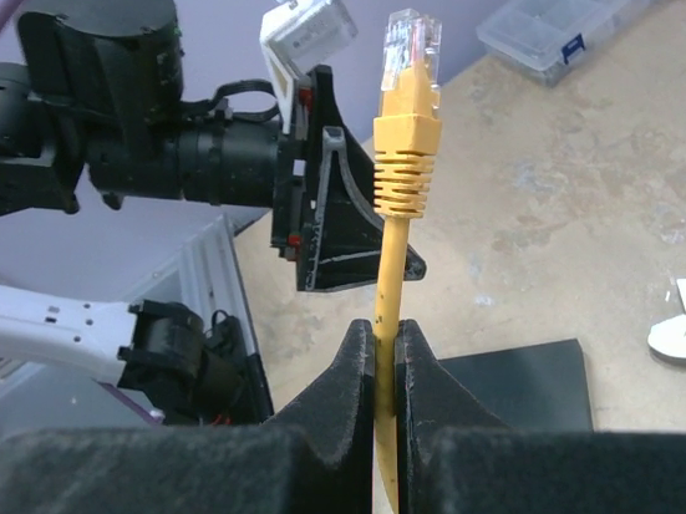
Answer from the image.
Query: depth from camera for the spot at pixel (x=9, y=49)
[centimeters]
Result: I'd estimate 59.7cm.
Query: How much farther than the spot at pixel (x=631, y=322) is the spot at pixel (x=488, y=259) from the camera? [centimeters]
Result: Close to 11.1cm.
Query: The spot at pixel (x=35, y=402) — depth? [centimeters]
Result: Looks like 82.0cm.
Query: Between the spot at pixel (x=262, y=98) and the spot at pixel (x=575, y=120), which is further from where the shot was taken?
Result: Probably the spot at pixel (x=262, y=98).
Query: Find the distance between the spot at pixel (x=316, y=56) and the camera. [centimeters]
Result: Roughly 28.5cm.
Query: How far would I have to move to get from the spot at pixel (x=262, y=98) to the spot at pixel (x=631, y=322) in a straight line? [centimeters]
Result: I get 48.0cm.
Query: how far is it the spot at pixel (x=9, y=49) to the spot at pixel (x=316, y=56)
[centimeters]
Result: Just about 47.0cm.
